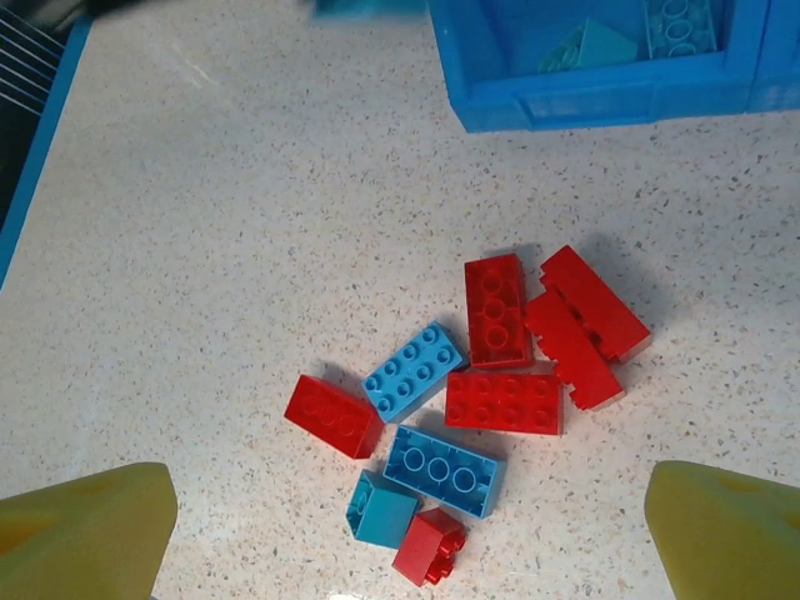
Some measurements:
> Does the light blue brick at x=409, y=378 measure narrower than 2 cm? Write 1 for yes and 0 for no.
0
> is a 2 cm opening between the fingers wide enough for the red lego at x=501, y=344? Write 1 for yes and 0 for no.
0
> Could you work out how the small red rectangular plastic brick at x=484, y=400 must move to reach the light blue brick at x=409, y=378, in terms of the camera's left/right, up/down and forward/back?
4.2 cm to the left, 0.9 cm up, 2.5 cm forward.
